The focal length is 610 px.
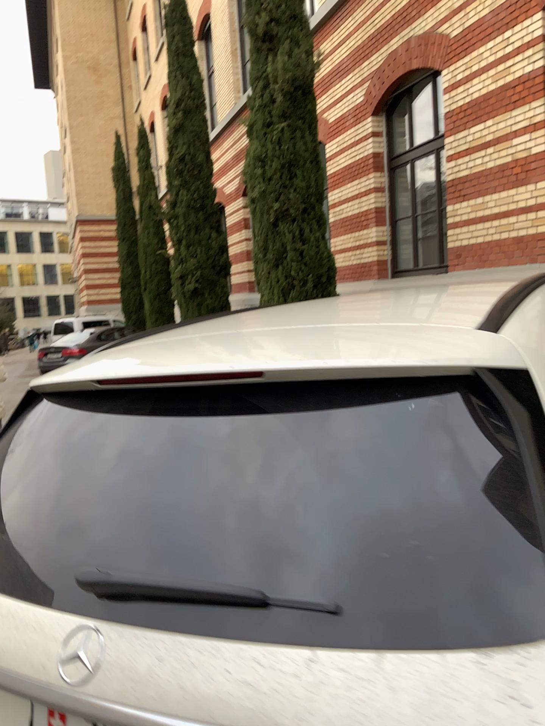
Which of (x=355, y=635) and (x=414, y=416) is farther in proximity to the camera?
(x=414, y=416)

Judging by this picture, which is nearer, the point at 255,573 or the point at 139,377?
the point at 255,573

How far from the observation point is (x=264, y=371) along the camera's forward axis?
38.4 inches

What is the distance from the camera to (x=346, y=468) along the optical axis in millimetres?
880

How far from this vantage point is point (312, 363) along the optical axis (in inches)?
37.7

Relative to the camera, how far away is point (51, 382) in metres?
1.26

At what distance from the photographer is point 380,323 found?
1146mm

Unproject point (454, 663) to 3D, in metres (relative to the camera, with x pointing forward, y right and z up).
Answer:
(0.70, 0.21, -0.36)

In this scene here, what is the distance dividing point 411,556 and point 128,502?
1.52ft

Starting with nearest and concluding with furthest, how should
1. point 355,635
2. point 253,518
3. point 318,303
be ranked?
point 355,635 < point 253,518 < point 318,303

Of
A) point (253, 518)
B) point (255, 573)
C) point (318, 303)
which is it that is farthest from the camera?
point (318, 303)

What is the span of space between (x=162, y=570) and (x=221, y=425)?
249 mm

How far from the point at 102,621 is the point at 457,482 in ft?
1.78

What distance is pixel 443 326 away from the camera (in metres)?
1.11

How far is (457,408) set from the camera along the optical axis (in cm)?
91

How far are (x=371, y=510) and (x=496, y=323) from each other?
502 mm

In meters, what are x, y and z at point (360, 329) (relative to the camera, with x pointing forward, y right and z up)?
(1.12, 0.17, 0.05)

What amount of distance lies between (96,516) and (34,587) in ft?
0.48

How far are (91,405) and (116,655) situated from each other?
20.7 inches

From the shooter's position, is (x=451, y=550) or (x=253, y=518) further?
(x=253, y=518)

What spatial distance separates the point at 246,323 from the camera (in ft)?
4.63

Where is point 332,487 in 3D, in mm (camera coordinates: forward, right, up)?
(868, 87, -191)

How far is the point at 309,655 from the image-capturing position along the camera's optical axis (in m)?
0.74
